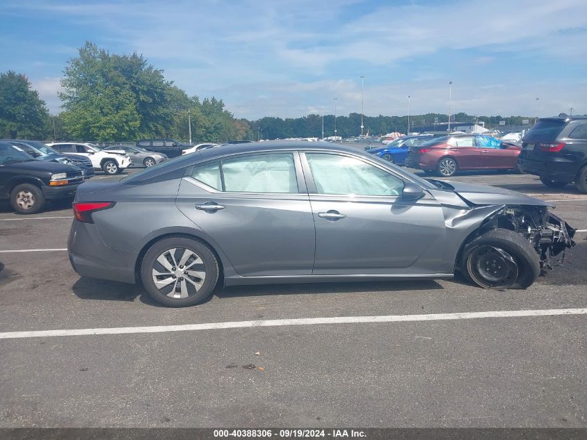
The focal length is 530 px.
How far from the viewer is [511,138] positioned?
126 ft

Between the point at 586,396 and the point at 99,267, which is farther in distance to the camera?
the point at 99,267

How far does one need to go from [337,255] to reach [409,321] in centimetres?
93

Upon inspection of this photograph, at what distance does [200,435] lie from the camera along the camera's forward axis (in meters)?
3.01

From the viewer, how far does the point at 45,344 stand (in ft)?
14.1

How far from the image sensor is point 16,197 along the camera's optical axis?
11.5 meters

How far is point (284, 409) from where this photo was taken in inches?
129

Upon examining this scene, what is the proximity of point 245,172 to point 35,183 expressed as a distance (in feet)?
26.6

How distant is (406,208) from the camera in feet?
17.0

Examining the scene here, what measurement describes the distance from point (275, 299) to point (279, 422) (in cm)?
219

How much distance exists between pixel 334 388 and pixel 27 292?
3.87 m

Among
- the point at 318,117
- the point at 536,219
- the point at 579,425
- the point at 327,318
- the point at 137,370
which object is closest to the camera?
the point at 579,425

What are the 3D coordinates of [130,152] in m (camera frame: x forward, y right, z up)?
(31.10, -9.63, 3.98)

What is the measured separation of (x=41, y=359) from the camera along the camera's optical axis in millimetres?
4007

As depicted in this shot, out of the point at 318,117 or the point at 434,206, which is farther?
the point at 318,117

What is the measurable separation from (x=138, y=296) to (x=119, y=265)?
0.55m

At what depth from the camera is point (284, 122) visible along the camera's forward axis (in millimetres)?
53250

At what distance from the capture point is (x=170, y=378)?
3689 mm

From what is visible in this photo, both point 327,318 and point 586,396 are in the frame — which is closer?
point 586,396

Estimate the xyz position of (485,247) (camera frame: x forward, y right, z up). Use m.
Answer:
(5.37, 1.96, -0.28)

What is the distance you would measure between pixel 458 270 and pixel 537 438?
300cm

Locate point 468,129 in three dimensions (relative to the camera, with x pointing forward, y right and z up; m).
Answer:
(52.92, 17.57, 9.08)

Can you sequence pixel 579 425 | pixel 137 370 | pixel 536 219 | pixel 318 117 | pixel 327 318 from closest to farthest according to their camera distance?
pixel 579 425, pixel 137 370, pixel 327 318, pixel 536 219, pixel 318 117
